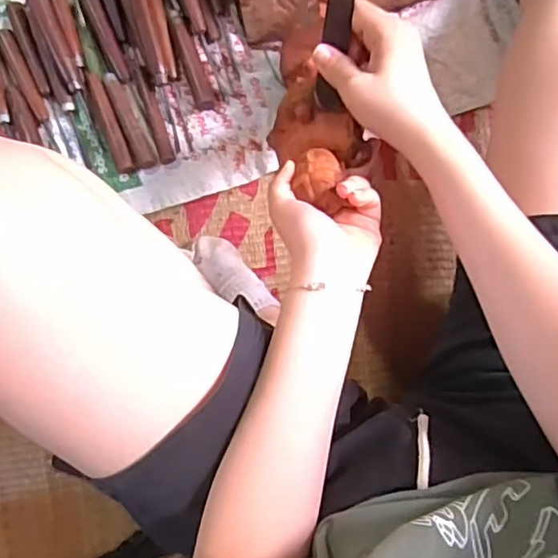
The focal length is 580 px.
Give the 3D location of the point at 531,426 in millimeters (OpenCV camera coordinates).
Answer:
(165, 99, 391)

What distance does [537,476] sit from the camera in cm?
35.8

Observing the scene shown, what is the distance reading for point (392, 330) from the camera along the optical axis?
0.622 m

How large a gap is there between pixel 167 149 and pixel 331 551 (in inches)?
18.09

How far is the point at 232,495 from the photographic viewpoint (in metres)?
0.368

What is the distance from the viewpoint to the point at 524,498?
343 mm

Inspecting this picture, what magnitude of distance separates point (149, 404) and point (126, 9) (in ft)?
1.580

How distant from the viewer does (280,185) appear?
451 millimetres

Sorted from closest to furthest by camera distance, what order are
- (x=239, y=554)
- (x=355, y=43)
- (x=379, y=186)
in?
1. (x=239, y=554)
2. (x=355, y=43)
3. (x=379, y=186)

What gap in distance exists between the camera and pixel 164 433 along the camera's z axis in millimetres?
362

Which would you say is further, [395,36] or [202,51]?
[202,51]

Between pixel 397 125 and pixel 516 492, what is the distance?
0.250 meters

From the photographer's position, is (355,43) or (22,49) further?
(22,49)

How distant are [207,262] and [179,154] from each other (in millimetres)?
126

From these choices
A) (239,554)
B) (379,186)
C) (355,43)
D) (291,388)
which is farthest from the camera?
(379,186)

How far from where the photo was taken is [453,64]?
2.071ft

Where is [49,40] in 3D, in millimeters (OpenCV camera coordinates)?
(-249, -253, 634)

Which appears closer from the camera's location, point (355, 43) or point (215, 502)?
point (215, 502)

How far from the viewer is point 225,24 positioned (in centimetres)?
64.9

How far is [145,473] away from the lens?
37.3 cm

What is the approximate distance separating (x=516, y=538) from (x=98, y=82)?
591 millimetres

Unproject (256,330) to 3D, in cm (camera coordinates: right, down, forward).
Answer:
(-1.7, 3.8, 41.0)

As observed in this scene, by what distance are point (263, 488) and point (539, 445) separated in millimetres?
180
